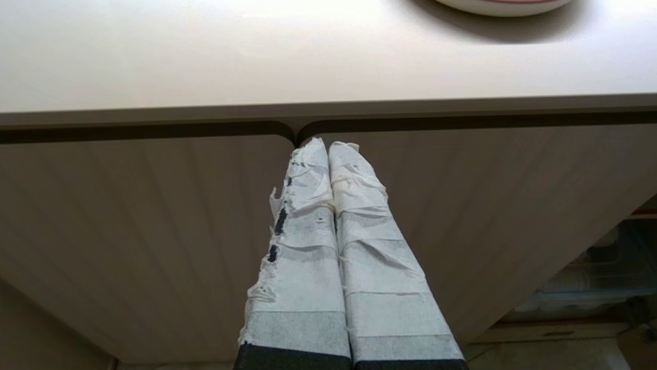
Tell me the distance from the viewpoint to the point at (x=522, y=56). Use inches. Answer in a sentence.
The depth of the point at (x=522, y=56) is 15.7 inches.
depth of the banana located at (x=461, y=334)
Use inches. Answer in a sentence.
This photo doesn't show any banana.
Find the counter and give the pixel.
(x=128, y=23)
